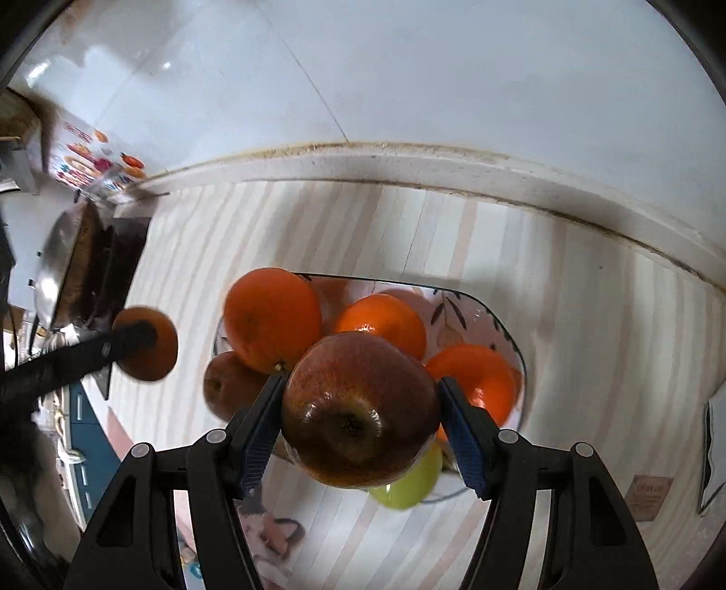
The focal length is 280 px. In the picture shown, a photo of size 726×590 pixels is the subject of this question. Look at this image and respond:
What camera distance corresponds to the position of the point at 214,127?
234mm

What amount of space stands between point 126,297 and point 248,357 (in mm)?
442

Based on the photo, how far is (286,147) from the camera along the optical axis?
0.852ft

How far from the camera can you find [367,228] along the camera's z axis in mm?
254

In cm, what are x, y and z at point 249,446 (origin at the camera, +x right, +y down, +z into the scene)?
(-3.1, 3.8, 6.6)

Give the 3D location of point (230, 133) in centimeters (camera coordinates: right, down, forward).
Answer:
(-14.6, -19.5, 24.3)

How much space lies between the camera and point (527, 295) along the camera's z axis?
0.194 m

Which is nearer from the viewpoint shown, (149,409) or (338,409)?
(338,409)

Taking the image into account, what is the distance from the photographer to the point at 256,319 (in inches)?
6.89

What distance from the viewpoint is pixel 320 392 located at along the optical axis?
0.081m

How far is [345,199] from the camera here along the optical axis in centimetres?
27.0

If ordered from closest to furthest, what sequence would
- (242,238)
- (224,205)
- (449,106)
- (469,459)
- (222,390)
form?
(469,459)
(449,106)
(222,390)
(242,238)
(224,205)

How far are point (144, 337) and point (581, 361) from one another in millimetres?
303

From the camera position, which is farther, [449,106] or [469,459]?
[449,106]

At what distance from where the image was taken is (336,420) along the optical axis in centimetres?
7.8

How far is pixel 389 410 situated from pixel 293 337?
117 millimetres

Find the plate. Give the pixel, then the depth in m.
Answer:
[472, 308], 0.184 m

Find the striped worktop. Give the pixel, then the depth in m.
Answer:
(590, 317), 0.170 m

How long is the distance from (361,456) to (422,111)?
0.700ft

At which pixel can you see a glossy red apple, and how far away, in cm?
(358,408), 7.7 cm
